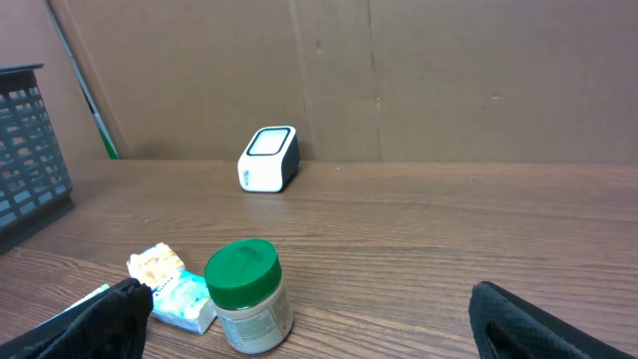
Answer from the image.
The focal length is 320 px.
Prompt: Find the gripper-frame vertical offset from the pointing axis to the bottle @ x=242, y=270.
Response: Down 11.4 centimeters

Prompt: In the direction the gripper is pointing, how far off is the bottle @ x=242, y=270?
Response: 14.4 centimeters

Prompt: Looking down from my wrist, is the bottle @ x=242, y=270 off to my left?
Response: Yes

